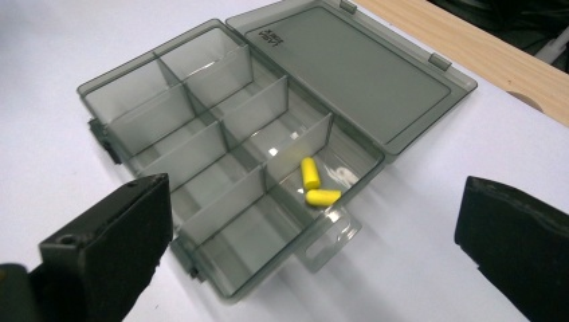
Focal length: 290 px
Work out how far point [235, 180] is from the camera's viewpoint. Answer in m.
That's 0.224 m.
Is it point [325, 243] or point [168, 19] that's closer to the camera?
I'd say point [325, 243].
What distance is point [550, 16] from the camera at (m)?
Around 1.173 m.
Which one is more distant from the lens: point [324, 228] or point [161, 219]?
I think point [324, 228].
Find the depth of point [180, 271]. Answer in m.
0.193 m.
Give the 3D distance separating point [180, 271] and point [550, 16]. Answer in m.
Estimated: 1.643 m.
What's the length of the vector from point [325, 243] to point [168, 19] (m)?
My estimate is 0.302 m.
